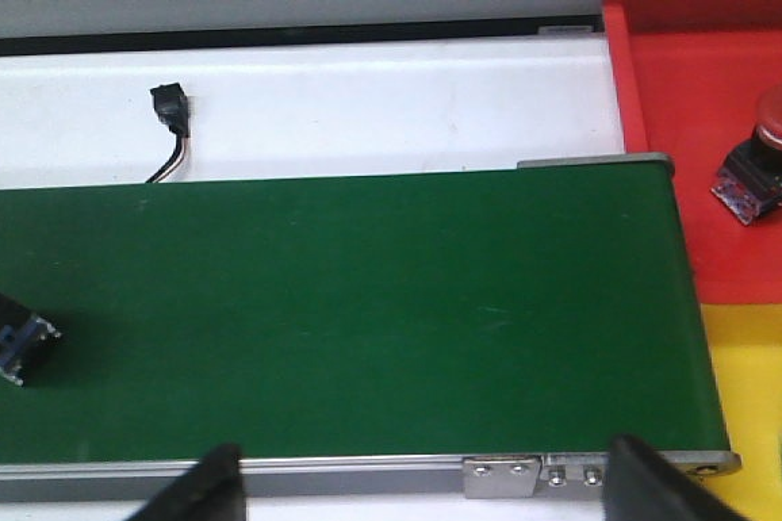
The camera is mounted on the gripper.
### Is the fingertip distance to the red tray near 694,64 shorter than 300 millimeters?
No

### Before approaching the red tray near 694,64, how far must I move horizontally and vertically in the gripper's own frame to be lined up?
180 millimeters to the right / 66 millimeters up

